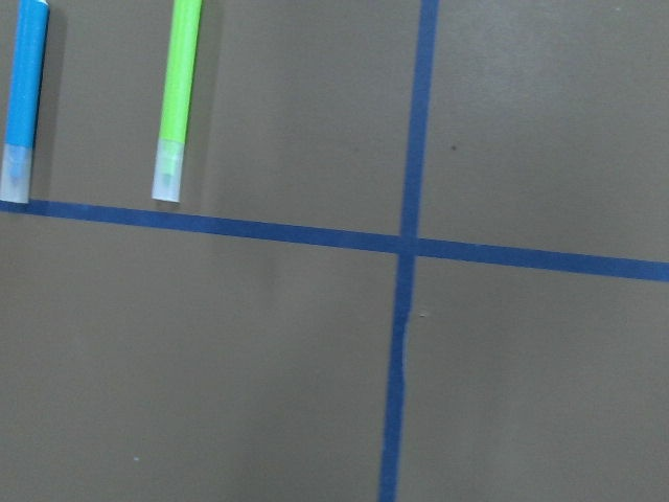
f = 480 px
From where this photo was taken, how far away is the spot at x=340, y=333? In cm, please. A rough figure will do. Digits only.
28
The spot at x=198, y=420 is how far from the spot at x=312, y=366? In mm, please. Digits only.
77
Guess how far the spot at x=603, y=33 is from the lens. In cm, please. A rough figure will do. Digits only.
26
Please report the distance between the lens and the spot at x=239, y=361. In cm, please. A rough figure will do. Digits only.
29
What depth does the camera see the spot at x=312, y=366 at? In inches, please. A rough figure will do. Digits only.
11
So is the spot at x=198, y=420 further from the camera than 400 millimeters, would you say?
no
